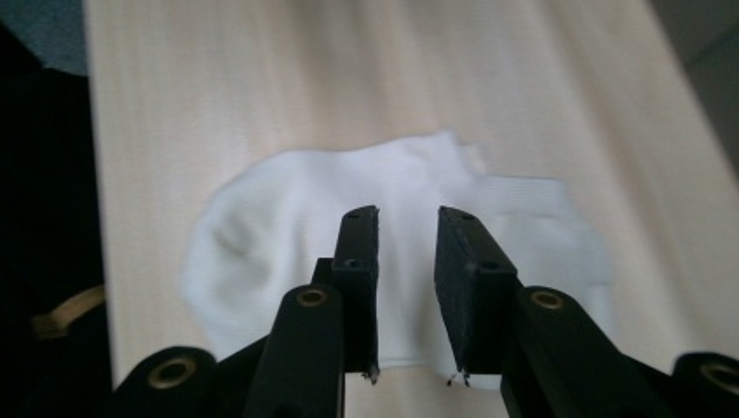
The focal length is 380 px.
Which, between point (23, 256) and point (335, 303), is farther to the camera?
point (23, 256)

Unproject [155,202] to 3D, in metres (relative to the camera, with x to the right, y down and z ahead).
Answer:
(-0.091, -0.002, 0.161)

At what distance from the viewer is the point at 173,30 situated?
0.585 ft

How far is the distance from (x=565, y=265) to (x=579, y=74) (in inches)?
3.31

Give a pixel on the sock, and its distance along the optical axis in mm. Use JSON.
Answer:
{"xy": [288, 201], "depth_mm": 159}

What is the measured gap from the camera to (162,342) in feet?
0.490

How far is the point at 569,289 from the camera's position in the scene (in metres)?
0.147

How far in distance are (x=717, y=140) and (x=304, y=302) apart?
182 mm

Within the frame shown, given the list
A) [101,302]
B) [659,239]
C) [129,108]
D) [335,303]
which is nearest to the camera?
[335,303]

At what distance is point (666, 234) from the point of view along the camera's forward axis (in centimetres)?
14.9

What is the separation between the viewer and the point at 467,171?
0.158 metres

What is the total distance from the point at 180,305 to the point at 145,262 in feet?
0.079

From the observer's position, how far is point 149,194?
16.2cm

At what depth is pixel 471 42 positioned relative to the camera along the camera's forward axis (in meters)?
0.170

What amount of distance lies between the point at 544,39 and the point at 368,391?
0.167 m

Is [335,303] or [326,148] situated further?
[326,148]

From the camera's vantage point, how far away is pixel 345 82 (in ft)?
0.554

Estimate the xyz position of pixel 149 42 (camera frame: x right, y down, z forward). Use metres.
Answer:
(-0.104, -0.079, 0.178)
